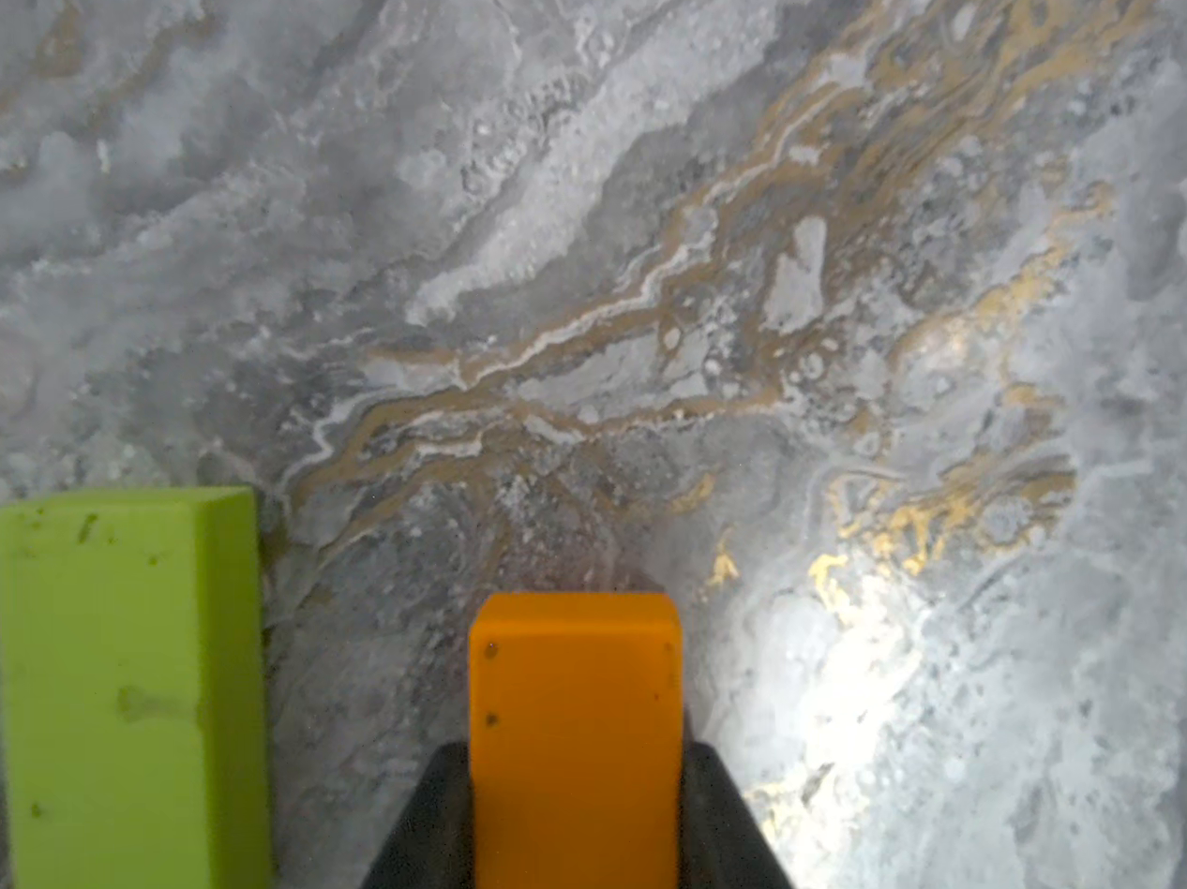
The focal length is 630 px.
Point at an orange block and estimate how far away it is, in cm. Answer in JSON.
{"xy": [577, 673], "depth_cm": 8.0}
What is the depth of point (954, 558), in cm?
9.2
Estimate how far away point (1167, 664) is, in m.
0.093
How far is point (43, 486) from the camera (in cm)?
9.4
